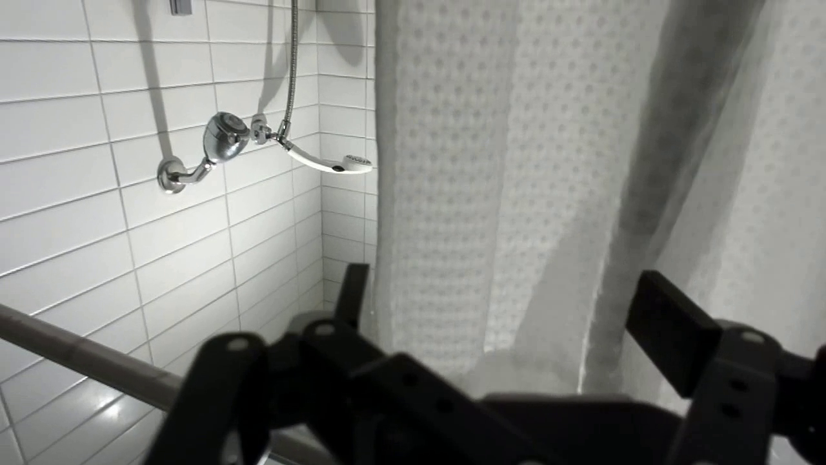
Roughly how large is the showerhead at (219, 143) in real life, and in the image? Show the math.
Physical size ≈ 9.0 cm
Opposite edges: (209, 160), (237, 117)
Apparent size = √((237 - 209)² + (160 - 117)²) = 51 px
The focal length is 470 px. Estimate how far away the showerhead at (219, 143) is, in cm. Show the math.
Depth = focal length × physical size / apparent size = 470 × 9.0 / 51 = 82.9 cm
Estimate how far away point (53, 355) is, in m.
0.383
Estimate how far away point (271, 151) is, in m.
1.109
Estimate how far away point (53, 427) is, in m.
0.752
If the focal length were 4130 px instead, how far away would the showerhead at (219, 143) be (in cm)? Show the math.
Depth = focal length × physical size / apparent size = 4130 × 9.0 / 51 = 728.8 cm
